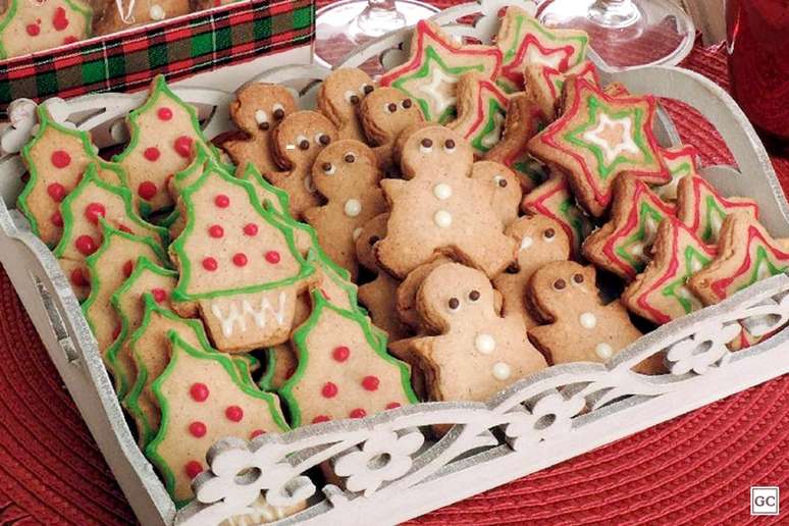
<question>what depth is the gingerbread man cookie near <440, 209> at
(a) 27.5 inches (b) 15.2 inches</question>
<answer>(a)</answer>
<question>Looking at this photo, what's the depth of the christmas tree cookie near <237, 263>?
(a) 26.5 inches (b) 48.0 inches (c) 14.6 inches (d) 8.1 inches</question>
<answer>(a)</answer>
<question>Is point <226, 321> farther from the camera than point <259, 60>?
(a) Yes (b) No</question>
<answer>(b)</answer>
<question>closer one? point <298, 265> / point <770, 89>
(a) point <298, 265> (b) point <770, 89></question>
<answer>(a)</answer>
